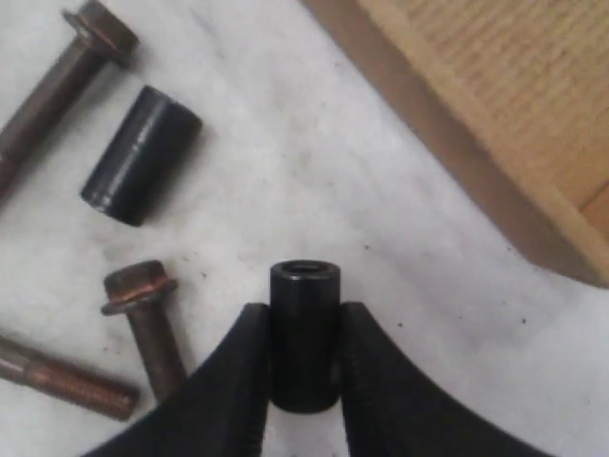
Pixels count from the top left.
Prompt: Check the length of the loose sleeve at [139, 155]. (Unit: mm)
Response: approx. 33 millimeters

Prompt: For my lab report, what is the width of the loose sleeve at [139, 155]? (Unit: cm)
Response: approx. 1.6 centimeters

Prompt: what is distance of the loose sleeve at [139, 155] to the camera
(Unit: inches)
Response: approx. 4.6 inches

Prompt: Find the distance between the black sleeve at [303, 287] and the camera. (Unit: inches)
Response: approx. 4.1 inches

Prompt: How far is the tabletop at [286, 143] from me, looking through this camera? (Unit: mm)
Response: approx. 135 millimeters

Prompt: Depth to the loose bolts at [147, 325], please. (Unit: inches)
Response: approx. 4.7 inches

